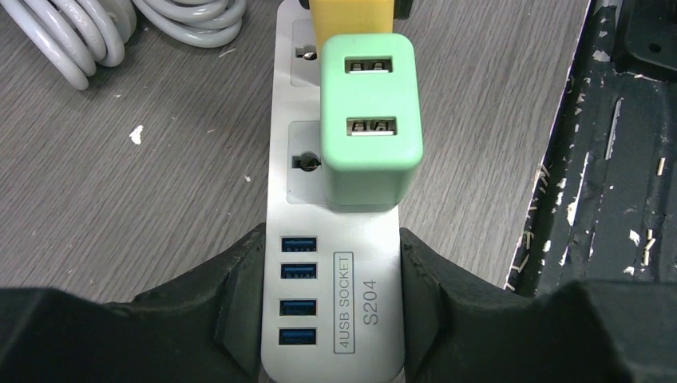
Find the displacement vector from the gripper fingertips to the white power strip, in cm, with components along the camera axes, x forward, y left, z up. (-3.5, -0.5, -3.0)
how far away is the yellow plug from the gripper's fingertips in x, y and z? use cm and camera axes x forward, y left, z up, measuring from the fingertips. (-4.7, -0.4, 7.1)
